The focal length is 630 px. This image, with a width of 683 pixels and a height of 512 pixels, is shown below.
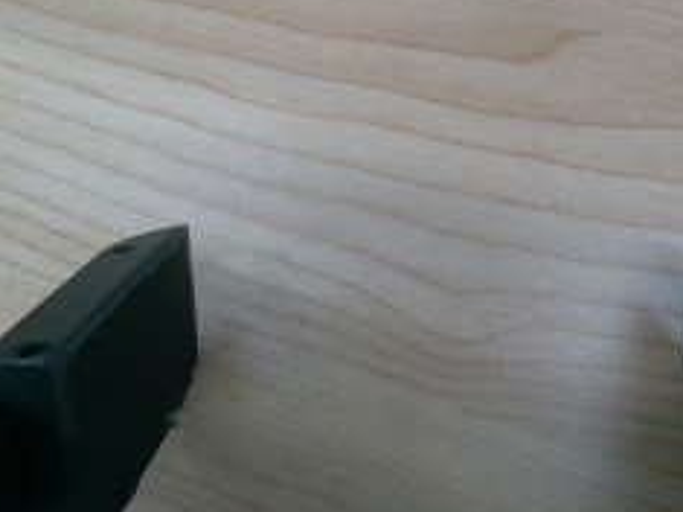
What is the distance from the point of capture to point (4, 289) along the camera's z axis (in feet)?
0.37

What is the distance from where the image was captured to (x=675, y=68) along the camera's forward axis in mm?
126

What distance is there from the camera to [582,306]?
0.347 ft

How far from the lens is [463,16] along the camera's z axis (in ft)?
0.44

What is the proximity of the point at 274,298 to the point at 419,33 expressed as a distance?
0.217ft

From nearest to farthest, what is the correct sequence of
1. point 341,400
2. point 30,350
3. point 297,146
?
1. point 30,350
2. point 341,400
3. point 297,146

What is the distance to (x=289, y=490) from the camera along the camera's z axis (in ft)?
0.32

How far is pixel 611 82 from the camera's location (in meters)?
0.12

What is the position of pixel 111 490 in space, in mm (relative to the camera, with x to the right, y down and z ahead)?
(-25, 26, 71)

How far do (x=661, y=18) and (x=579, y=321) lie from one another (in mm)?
74

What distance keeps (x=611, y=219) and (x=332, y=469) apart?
0.215 ft

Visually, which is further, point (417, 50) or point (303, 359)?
point (417, 50)

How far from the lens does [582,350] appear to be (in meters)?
0.10

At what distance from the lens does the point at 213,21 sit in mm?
138

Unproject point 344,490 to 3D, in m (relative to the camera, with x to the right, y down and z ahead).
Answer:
(0.001, 0.035, 0.096)

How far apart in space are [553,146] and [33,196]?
99 millimetres

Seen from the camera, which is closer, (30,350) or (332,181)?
(30,350)

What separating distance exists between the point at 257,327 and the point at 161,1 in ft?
0.27

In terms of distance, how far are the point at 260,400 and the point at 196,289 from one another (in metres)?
0.02

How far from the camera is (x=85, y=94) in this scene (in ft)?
0.43

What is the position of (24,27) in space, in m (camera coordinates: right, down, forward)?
(-0.069, -0.050, 0.140)

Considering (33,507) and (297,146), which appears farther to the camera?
(297,146)

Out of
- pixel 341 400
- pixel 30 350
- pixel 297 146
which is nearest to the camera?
pixel 30 350
